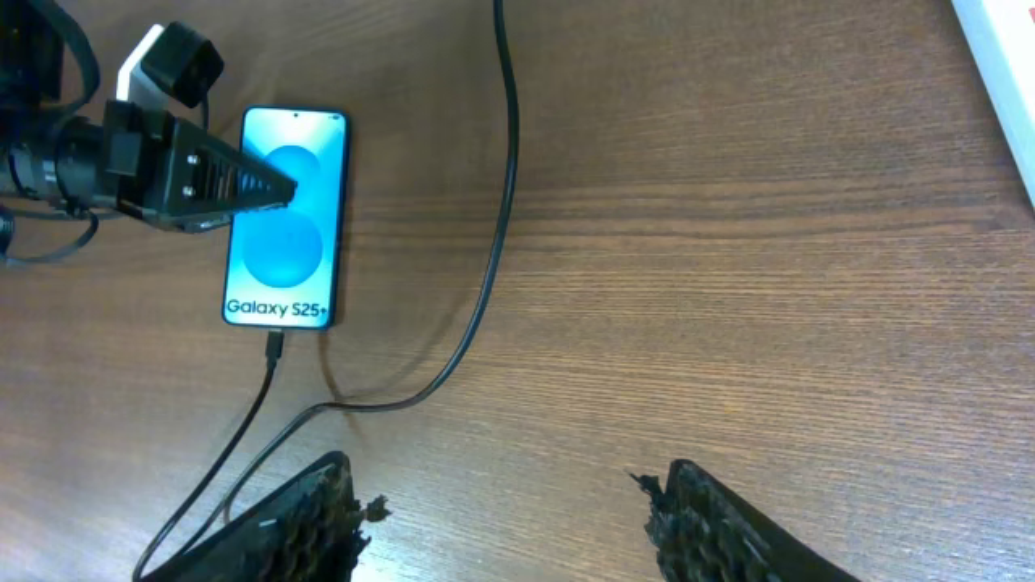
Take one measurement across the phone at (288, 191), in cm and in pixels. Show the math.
Physical span ≈ 15.7 cm
Opposite edges: (277, 326), (296, 109)
Apparent span = sqrt((296 - 277)^2 + (326 - 109)^2) = 218 px
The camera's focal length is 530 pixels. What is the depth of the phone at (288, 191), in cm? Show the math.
Depth = focal length * physical span / apparent span = 530 * 15.7 / 218 = 38.2 cm
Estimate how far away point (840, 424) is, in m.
0.232
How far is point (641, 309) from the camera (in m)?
0.277
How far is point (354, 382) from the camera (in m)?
0.357
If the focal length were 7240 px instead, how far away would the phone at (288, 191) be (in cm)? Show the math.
Depth = focal length * physical span / apparent span = 7240 * 15.7 / 218 = 521.4 cm
